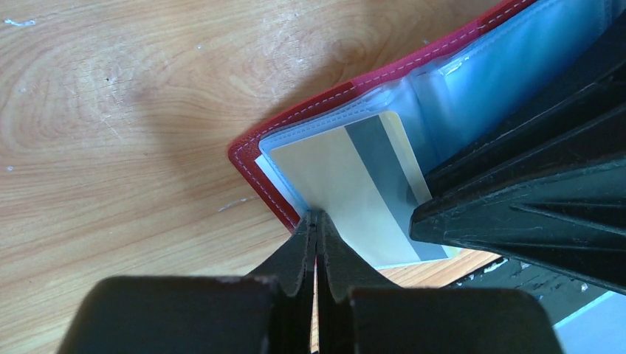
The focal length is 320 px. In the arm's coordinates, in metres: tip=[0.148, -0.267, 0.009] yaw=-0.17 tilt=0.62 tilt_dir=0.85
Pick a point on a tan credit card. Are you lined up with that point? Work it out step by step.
Tan credit card: pixel (347, 184)
Spot straight below the gripper: (312, 213)
Error right in the picture ≈ 0.006 m
Error up in the picture ≈ 0.022 m
Picture right, in the arm's axes = (cos(yaw), sin(yaw)) = (cos(-0.17), sin(-0.17)) = (0.986, -0.169)
Picture up, in the arm's axes = (-sin(yaw), cos(yaw)) = (0.169, 0.986)
Move = error right × picture right + error up × picture up = 0.006 × (0.986, -0.169) + 0.022 × (0.169, 0.986) = (0.010, 0.021) m
Target = tip + move = (0.148, -0.267) + (0.010, 0.021) = (0.158, -0.246) m
Distance to move = √(0.010² + 0.021²) = 0.023 m
Lined up (within 0.02 m)? 0.023 ≥ 0.02, so no
